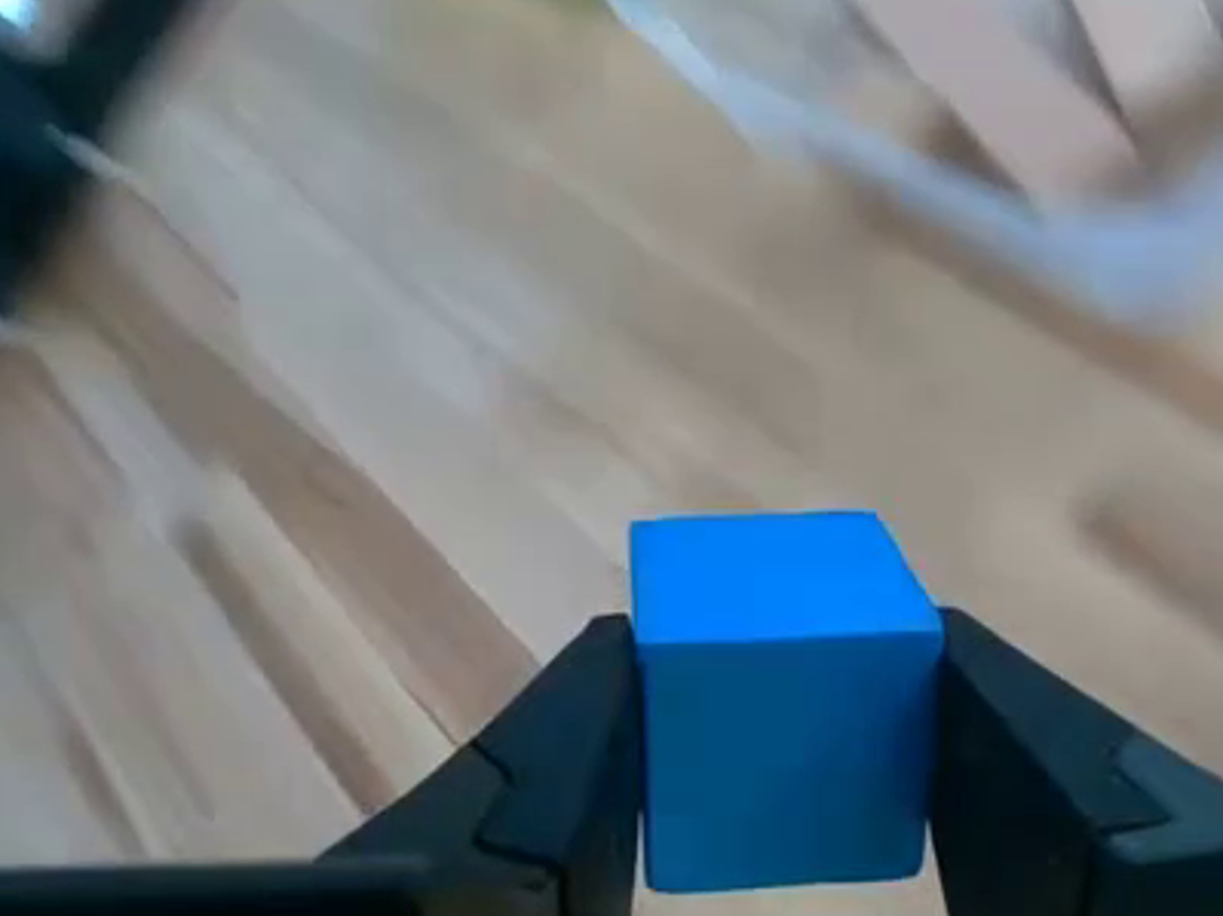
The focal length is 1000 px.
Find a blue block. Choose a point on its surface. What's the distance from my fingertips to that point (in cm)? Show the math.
Where the fingertips would meet: pixel (770, 654), depth ≈ 10.9 cm
Blue block: pixel (783, 693), depth ≈ 9.2 cm
Ahead = object depth − fingertip depth = 9.2 − 10.9 = -1.7 cm
Right of the fingertips ≈ 0.0 cm
Down from the fingertips ≈ 0.1 cm
Distance = √(ahead² + right² + down²) = √((-1.7)² + 0.0² + 0.1²) = 1.7 cm
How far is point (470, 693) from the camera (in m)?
0.345
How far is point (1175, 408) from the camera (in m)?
0.268
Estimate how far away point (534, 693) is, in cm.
8.5
